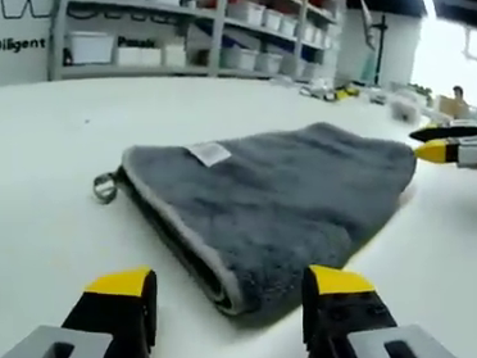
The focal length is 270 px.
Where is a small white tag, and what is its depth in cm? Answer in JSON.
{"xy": [210, 154], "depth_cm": 25.6}
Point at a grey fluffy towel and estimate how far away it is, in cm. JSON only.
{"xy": [295, 202], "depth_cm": 20.3}
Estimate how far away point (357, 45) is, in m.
5.130
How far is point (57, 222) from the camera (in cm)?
17.5
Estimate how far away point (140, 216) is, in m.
0.204
